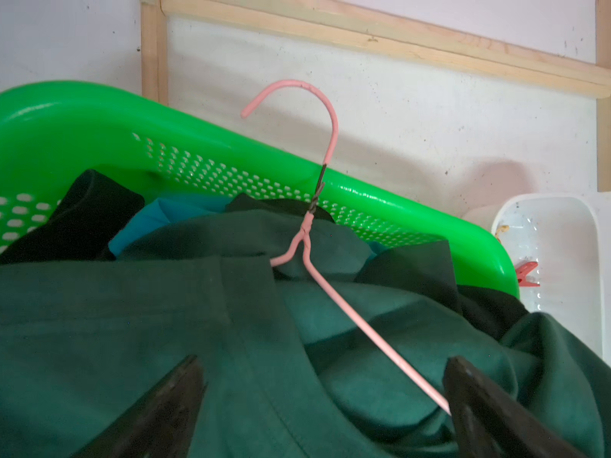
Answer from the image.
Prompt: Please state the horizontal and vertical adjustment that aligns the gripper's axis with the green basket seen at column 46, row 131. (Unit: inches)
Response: 5.8 inches left and 2.7 inches up.

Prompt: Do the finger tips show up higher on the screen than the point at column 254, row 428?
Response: Yes.

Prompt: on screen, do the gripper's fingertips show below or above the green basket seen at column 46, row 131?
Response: Below.

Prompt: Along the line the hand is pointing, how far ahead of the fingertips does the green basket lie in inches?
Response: 3.2 inches.

